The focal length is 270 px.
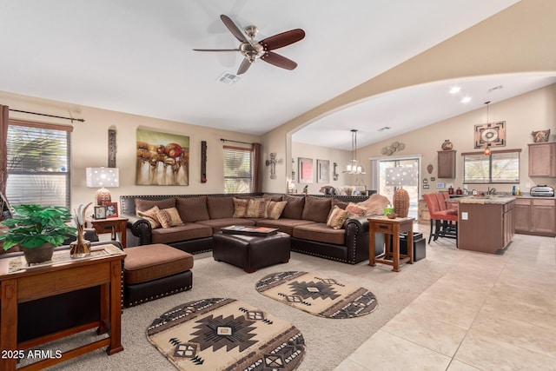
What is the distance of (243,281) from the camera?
3219 mm

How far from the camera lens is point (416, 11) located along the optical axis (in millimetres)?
3441

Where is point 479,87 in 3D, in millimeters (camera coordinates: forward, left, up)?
(5898, -4357, 2127)

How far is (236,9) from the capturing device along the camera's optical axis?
9.52 feet

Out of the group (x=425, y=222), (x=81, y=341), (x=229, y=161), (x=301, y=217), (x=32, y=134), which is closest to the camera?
(x=81, y=341)

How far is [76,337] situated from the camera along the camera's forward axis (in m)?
2.05

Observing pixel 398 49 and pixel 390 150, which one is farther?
pixel 390 150

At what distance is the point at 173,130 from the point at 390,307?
485cm

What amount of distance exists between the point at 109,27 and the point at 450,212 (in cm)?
614

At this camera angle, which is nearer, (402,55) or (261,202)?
(402,55)

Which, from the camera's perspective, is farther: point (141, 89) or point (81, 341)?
point (141, 89)

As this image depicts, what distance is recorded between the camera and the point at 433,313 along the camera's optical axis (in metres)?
2.44

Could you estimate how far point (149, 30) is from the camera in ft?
9.86

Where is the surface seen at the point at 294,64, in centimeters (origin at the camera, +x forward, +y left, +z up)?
(328, -19, 145)

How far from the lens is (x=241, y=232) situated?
3.91 m

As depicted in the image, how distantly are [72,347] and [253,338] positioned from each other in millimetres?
1269

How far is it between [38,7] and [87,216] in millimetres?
2929

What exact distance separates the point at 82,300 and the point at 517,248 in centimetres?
657

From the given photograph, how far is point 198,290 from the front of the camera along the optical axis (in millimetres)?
2922

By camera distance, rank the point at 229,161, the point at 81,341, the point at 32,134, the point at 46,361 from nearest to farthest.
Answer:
the point at 46,361, the point at 81,341, the point at 32,134, the point at 229,161

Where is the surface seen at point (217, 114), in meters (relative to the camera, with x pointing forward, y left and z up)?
(5.48, 1.22, 1.43)

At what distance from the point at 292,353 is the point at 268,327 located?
0.36 meters

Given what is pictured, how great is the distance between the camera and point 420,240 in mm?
4219
